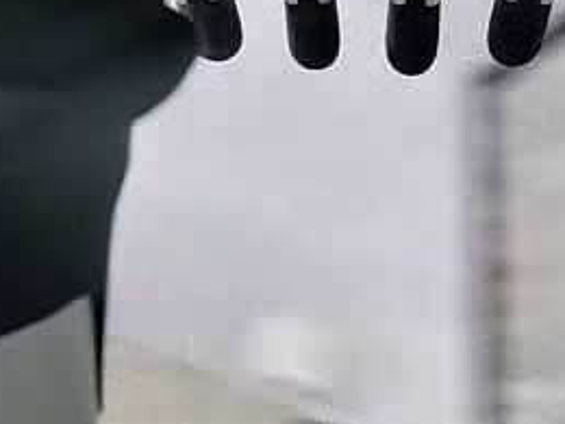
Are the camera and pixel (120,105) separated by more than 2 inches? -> yes
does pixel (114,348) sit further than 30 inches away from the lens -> no
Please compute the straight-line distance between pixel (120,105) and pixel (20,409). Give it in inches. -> About 1.2 inches.
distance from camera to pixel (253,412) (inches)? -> The camera is 12.9 inches from pixel (253,412).
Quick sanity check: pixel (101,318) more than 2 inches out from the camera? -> yes
